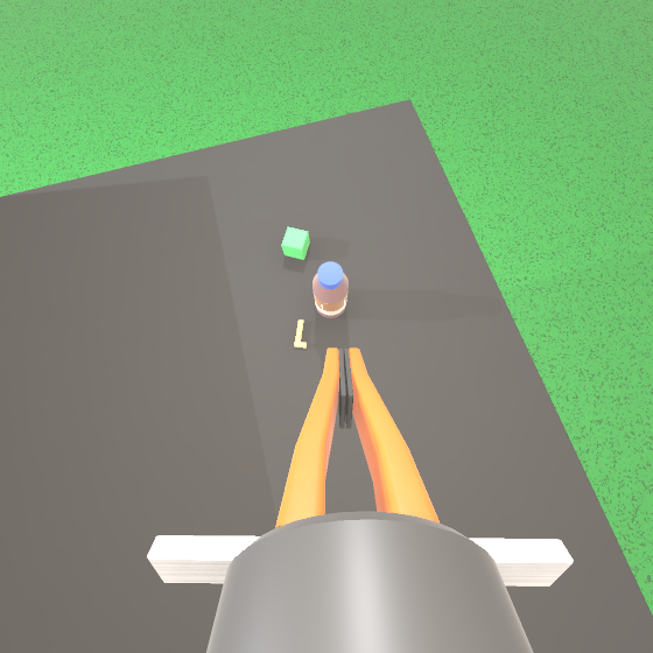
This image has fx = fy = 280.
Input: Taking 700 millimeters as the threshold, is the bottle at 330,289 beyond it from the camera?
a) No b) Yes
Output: a) No
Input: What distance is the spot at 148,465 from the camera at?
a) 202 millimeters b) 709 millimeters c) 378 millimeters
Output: c) 378 millimeters
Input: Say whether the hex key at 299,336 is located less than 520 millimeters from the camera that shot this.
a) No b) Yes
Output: b) Yes
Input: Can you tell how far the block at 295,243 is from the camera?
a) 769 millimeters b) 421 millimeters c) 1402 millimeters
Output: b) 421 millimeters
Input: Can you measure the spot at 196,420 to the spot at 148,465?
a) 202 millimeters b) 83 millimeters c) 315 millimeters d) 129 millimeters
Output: b) 83 millimeters
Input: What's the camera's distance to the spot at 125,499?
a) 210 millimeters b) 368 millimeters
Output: b) 368 millimeters
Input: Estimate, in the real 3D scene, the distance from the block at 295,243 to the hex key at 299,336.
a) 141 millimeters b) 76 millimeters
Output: a) 141 millimeters
